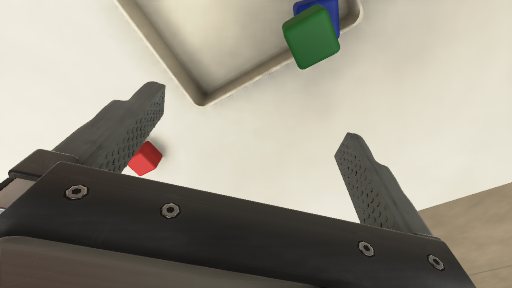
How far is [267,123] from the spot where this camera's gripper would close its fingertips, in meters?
0.092

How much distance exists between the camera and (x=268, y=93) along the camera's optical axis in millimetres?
226

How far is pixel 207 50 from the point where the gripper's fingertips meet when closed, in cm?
9.1

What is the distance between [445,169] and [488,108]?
7.4 centimetres

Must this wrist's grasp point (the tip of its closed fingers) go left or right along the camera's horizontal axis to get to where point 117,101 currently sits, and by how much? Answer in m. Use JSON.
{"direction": "left", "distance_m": 0.063}

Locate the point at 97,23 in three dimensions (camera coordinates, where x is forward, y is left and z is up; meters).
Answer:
(0.197, 0.126, 0.096)

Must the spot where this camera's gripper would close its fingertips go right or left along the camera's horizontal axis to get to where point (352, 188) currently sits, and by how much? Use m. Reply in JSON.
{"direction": "right", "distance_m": 0.051}

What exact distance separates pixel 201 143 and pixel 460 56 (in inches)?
9.55

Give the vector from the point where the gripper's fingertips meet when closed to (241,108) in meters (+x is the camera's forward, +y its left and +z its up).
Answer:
(0.083, 0.014, 0.021)

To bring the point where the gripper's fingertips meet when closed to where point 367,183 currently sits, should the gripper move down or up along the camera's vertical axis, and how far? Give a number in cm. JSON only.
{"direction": "down", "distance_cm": 3.2}

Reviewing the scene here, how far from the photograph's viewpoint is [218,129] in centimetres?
24.9

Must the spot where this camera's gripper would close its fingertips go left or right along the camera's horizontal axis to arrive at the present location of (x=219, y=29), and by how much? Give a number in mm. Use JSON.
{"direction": "left", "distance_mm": 29}

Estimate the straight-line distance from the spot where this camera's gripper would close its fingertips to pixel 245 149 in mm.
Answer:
111

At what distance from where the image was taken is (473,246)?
1.532 metres

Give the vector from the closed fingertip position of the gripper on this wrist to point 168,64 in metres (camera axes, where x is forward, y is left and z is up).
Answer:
(0.035, 0.067, 0.047)

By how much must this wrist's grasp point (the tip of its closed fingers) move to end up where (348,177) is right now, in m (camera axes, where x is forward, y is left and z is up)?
(-0.013, -0.052, -0.032)

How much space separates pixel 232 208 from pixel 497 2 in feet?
0.821

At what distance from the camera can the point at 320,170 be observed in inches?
10.82

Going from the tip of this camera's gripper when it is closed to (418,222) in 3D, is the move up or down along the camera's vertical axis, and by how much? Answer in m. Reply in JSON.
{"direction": "down", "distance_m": 0.044}

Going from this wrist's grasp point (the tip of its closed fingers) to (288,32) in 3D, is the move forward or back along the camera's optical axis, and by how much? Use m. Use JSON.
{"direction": "back", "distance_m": 0.026}
